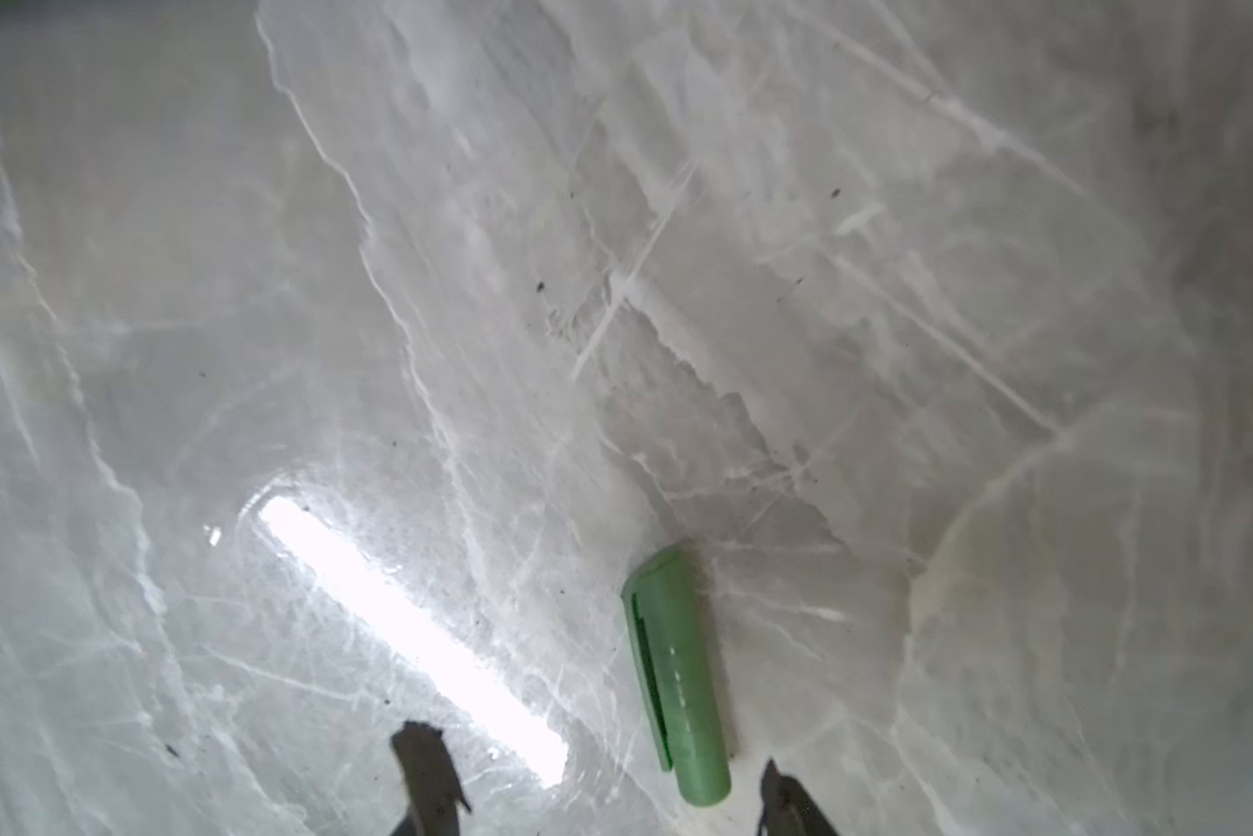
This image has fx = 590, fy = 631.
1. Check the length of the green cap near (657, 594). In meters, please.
0.058 meters
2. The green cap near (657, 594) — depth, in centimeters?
13.8 centimeters
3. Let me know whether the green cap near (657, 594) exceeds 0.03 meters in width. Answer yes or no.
No
